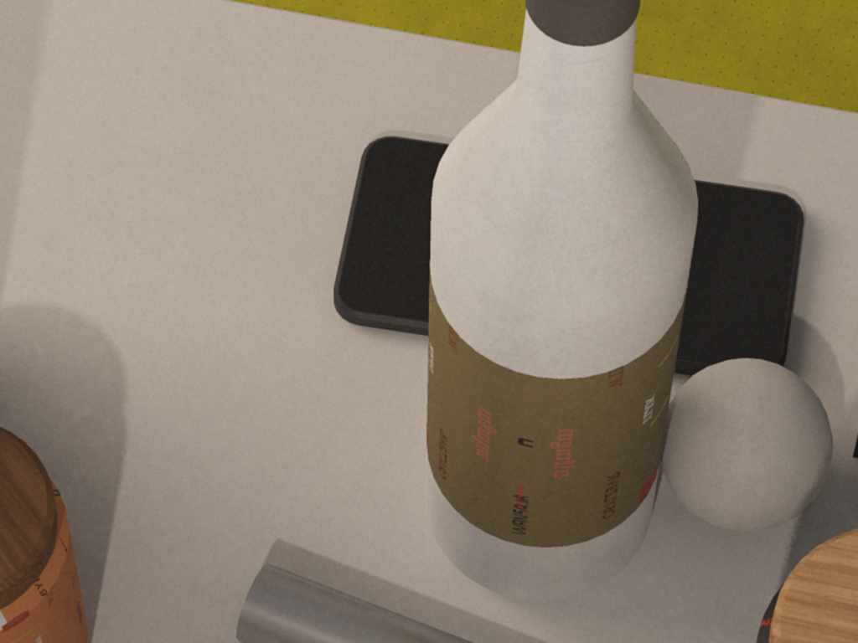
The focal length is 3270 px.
Distance of the point at <473, 368> from camera < 200cm? Answer: yep
Distance of the ball at <746, 444> from camera < 200cm? Answer: yep
Distance of the point at <259, 279> from camera < 50cm? Answer: nope
